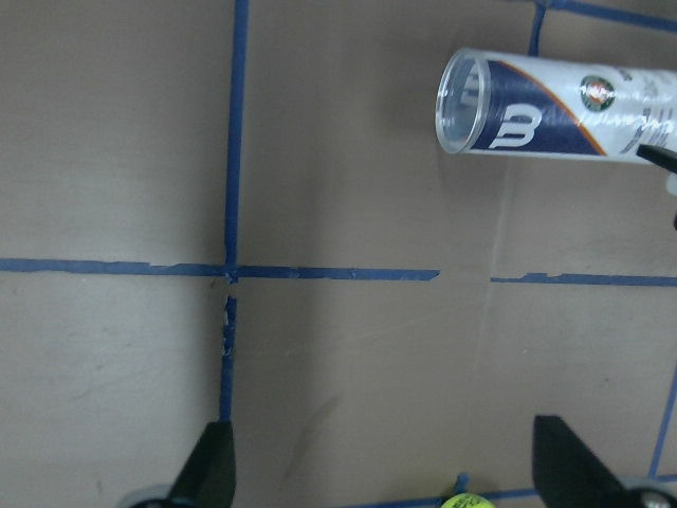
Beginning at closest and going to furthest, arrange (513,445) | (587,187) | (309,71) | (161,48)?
(161,48) < (309,71) < (587,187) < (513,445)

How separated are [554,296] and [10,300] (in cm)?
47.5

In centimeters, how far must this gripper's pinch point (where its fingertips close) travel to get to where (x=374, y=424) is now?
32.6

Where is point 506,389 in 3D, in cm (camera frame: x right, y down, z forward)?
(16.4, 13.8, 49.2)

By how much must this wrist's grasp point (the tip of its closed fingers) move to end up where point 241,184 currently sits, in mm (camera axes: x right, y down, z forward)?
(-93, -113, 231)

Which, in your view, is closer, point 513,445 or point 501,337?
point 501,337

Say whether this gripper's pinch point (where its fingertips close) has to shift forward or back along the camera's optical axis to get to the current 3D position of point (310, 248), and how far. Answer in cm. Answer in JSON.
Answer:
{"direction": "forward", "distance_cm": 25.5}

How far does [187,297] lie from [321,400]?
0.154 metres

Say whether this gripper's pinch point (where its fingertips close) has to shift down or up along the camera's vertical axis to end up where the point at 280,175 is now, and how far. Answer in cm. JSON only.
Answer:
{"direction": "up", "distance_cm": 12.2}

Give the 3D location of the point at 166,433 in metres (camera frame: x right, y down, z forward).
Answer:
(-0.153, 0.157, 0.424)

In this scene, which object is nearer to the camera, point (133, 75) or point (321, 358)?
point (133, 75)

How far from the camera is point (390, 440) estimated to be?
18.74 inches

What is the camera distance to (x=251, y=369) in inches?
16.87

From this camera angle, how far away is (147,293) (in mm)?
394

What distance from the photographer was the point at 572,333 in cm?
49.4

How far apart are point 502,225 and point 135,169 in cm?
31.7

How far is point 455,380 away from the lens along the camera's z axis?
1.564 feet

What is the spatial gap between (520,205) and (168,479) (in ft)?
1.320

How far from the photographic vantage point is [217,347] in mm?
417

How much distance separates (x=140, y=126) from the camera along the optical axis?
1.198 ft

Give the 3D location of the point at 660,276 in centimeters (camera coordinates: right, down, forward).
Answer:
(32.7, 2.4, 50.3)

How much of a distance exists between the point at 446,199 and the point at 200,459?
0.349 m

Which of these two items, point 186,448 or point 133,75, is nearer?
point 133,75

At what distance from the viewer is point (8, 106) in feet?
1.128

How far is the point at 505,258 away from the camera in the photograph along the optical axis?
458mm

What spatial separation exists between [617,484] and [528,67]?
1.023 ft

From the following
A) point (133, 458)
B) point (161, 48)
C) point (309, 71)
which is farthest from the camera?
point (133, 458)
